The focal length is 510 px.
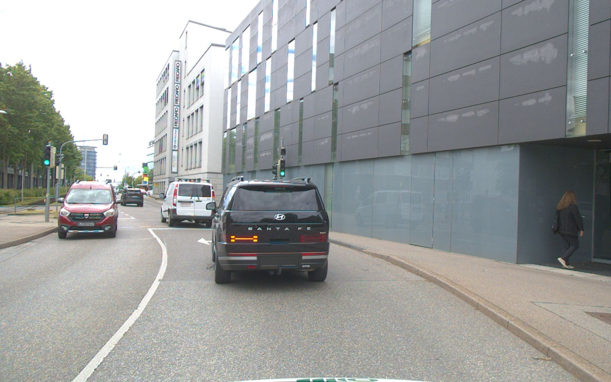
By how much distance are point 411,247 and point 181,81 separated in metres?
55.6

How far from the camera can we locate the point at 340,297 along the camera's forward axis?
759cm

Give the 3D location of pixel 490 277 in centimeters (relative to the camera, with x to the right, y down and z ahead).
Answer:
(316, 150, 903)

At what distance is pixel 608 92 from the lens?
397 inches

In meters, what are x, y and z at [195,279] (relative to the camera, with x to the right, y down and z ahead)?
(-2.02, 1.54, 9.03)

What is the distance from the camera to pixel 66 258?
38.5ft

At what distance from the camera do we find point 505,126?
41.3 feet

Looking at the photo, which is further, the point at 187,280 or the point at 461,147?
the point at 461,147

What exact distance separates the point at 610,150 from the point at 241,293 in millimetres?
10459

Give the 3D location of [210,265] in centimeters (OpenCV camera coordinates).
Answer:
(-213, 156, 1095)

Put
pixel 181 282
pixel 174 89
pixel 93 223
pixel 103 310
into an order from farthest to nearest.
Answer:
pixel 174 89, pixel 93 223, pixel 181 282, pixel 103 310

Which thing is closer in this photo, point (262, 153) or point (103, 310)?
point (103, 310)

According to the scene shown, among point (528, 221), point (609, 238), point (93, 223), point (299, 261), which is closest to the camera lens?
point (299, 261)

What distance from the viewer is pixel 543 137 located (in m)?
11.5

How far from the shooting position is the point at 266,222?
757cm

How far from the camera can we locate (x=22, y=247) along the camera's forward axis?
1436cm

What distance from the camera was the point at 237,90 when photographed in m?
38.1

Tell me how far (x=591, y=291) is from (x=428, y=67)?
8.95 metres

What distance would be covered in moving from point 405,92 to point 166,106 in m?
67.6

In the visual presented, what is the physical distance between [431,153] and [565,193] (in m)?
4.50

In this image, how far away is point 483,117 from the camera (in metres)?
13.3

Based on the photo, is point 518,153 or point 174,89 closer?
point 518,153

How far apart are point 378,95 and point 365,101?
2.97 ft
